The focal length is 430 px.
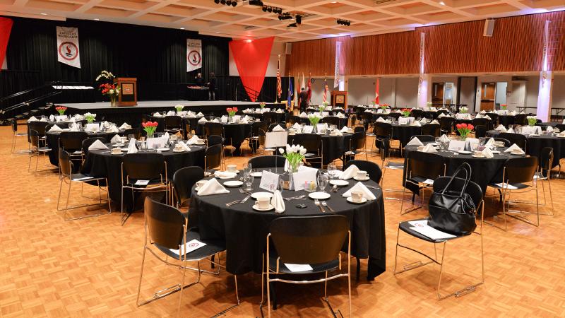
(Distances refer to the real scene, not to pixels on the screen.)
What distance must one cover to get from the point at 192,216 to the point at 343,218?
144 cm

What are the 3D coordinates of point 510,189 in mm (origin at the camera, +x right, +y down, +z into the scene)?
(2789, 366, 5242)

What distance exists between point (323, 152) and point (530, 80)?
16.1 meters

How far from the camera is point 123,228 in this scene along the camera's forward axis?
525 cm

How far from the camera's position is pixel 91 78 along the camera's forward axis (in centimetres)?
1967

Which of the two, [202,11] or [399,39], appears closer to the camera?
[202,11]

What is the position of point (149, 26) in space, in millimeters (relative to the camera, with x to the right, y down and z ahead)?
(-6316, -6283, 20375)

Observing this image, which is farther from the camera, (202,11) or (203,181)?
(202,11)

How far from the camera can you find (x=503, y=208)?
594cm

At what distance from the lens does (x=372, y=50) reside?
70.6 feet

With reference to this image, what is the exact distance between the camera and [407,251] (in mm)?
4547

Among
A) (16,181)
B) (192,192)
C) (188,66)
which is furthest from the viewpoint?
(188,66)

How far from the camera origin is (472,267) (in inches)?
165

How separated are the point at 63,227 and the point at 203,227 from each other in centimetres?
276

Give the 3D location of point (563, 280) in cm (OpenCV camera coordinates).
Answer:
(255, 111, 391)

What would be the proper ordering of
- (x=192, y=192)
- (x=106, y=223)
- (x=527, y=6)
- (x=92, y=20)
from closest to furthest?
(x=192, y=192)
(x=106, y=223)
(x=527, y=6)
(x=92, y=20)

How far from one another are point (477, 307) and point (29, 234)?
15.6 feet

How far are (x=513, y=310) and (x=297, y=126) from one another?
611 centimetres

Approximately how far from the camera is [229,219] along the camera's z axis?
126 inches

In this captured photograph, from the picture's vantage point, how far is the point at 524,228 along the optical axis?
538 cm

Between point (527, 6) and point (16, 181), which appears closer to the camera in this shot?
point (16, 181)

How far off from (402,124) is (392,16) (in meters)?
7.60

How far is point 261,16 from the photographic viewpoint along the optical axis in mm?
16703
